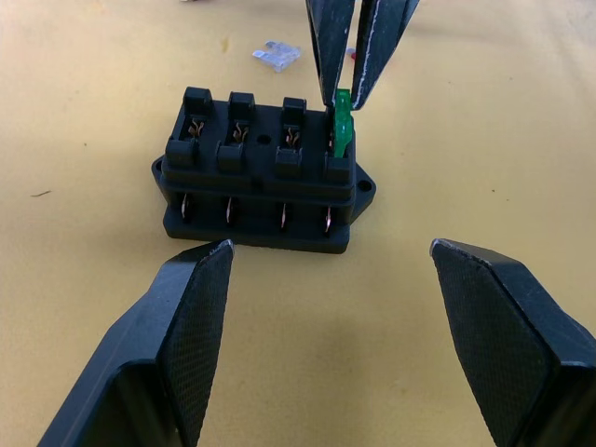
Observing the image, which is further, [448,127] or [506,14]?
[506,14]

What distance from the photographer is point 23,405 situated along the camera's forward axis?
107 mm

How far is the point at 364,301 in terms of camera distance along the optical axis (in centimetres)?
12.8

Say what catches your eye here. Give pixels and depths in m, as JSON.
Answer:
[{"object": "green fuse", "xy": [342, 122], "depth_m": 0.121}, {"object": "pale fuse", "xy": [278, 56], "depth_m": 0.196}]

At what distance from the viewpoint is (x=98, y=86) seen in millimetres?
177

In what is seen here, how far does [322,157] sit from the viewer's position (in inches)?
5.02

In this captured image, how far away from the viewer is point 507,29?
0.22 m

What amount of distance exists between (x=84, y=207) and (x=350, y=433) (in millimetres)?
126

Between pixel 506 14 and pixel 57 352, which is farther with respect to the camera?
pixel 506 14

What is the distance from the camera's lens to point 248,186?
0.414 ft

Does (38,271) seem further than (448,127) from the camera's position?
No

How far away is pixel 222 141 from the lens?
129 mm

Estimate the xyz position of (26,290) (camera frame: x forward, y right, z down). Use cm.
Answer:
(12.5, -9.4, 2.4)

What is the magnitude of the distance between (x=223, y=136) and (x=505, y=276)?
0.10m

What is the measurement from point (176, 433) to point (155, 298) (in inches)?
0.91

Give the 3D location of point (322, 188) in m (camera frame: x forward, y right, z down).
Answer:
(0.124, 0.008, -0.011)

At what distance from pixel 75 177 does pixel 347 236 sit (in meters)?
0.11

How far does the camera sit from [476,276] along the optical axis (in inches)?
2.97
